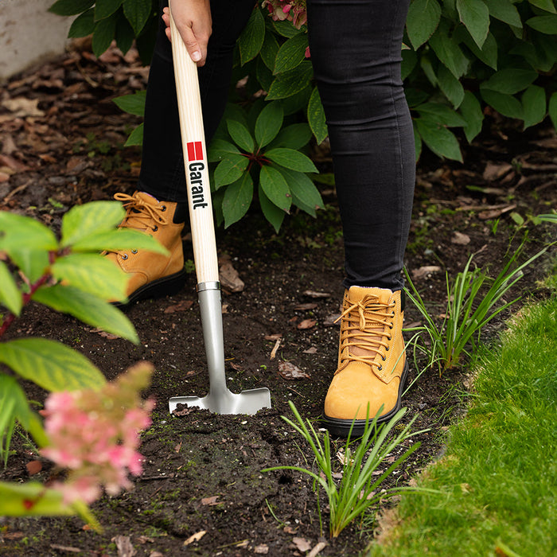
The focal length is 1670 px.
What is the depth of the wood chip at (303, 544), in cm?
285.6
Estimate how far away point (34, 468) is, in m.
2.987
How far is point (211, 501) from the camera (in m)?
2.918
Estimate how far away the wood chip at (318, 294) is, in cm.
357.6
